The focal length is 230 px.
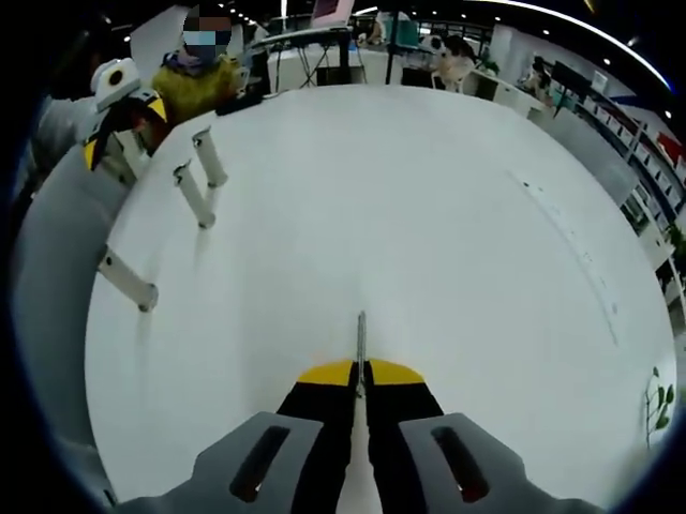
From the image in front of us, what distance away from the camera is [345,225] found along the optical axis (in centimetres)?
17.9

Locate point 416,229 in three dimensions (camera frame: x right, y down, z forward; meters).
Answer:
(0.052, -0.026, 0.180)

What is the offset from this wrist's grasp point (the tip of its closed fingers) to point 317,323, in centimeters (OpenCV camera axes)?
(-2.6, -2.3, 0.8)

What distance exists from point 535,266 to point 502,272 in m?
0.050

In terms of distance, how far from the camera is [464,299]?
146mm

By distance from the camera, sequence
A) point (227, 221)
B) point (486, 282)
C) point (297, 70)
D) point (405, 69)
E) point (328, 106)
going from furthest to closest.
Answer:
point (405, 69), point (297, 70), point (328, 106), point (227, 221), point (486, 282)

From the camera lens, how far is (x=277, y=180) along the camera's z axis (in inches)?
8.30

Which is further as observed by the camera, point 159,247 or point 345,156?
point 345,156

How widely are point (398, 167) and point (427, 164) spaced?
40 millimetres

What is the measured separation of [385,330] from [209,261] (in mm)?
141

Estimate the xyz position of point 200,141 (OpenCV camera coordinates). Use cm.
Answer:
(-14.6, -11.4, 15.9)

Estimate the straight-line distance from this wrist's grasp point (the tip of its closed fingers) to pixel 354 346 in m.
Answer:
0.012

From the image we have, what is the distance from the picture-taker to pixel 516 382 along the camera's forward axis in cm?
11.0

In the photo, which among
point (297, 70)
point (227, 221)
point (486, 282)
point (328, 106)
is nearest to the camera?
point (486, 282)

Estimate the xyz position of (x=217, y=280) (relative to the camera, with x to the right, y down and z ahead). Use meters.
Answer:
(-0.101, 0.014, 0.146)

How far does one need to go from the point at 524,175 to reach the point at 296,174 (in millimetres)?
335

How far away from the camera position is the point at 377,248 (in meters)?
0.167

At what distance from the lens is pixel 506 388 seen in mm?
109

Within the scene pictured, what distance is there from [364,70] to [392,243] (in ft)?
6.525

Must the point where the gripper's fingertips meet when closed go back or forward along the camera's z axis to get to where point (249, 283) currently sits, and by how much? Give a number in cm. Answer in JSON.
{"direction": "forward", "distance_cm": 2.1}

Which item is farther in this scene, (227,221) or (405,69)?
(405,69)

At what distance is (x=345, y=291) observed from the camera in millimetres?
147

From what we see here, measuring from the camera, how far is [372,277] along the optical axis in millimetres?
154

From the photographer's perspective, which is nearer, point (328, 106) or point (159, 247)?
point (159, 247)

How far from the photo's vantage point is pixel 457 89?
1522 millimetres

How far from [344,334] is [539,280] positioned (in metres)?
0.181

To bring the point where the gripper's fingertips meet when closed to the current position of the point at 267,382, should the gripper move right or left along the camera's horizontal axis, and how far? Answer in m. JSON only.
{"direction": "left", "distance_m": 0.054}
